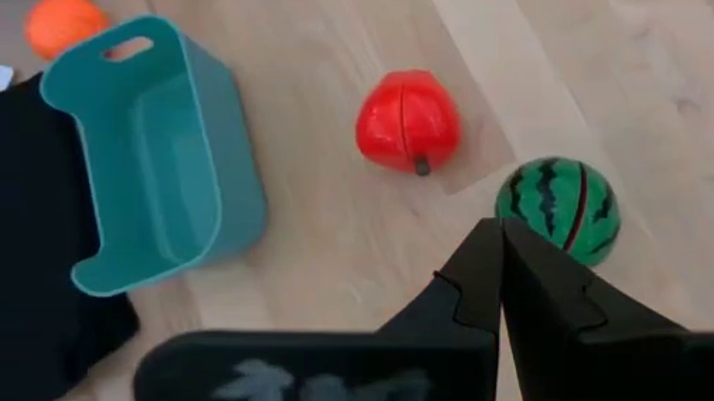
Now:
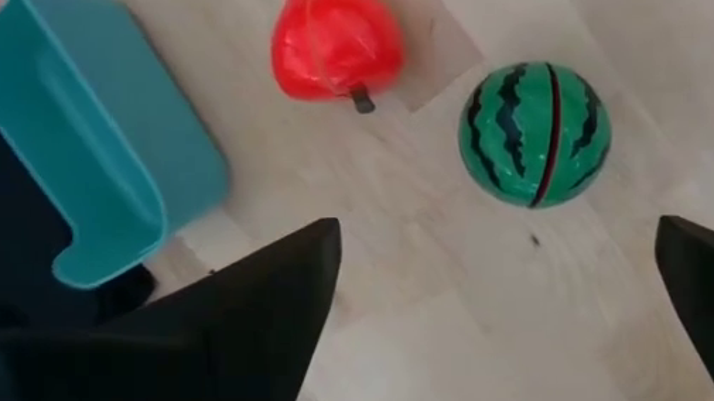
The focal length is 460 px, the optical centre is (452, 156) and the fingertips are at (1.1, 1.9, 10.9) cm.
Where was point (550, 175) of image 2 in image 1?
[576, 234]
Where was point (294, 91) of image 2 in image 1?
[368, 149]
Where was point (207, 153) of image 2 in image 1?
[257, 198]
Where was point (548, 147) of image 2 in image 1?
[575, 212]
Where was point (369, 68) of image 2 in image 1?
[433, 142]
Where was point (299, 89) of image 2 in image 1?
[372, 148]
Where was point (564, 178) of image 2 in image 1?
[586, 240]
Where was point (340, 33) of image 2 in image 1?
[417, 112]
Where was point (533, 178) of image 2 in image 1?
[560, 236]
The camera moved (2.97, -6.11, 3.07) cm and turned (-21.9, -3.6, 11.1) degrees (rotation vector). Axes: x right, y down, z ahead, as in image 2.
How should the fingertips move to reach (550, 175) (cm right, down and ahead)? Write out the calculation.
Match in image 1: (576, 234)
Lens distortion: small
Corrected for the turn = (576, 234) rotated by (21.9, 3.6, -11.1) degrees = (606, 27)
Shift in y = 27 − 175 = -148 px
Pixels from centre = 27 − 156 = -129 px
Depth = (focal length × move down − pixels from centre × move ahead) / shift = (460 × (-6.11) − (-129) × 3.07) / (-148) = (-2810.6 − (-396.03)) / (-148) = -2414.57 / (-148) = 16.3 cm
Right of the camera = (x − centre x) × depth / focal length = (550 − 452) × 16.3 / 460 = 3.5 cm
Down from the camera = (y − centre y) × depth / focal length = (175 − 156) × 16.3 / 460 = 0.7 cm
From the fingertips = (right, down, depth) − fingertips = (3.5, 0.7, 16.3) − (1.1, 1.9, 10.9) = (2.4, -1.2, 5.4) cm
Would closing now pinch that exact spot? no
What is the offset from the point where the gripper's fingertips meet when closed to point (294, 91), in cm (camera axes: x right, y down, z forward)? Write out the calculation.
Match in image 1: (368, 149)
Lens distortion: small
Corrected for the turn = (368, 149) rotated by (21.9, 3.6, -11.1) degrees = (375, -20)
Shift in y = -20 − 91 = -111 px
Pixels from centre = -20 − 156 = -176 px
Depth = (focal length × move down − pixels from centre × move ahead) / shift = (460 × (-6.11) − (-176) × 3.07) / (-111) = (-2810.6 − (-540.32)) / (-111) = -2270.28 / (-111) = 20.5 cm
Right of the camera = (x − centre x) × depth / focal length = (294 − 452) × 20.5 / 460 = -7.0 cm
Down from the camera = (y − centre y) × depth / focal length = (91 − 156) × 20.5 / 460 = -2.9 cm
From the fingertips = (right, down, depth) − fingertips = (-7.0, -2.9, 20.5) − (1.1, 1.9, 10.9) = (-8.1, -4.8, 9.6) cm
Would closing now pinch that exact spot? no
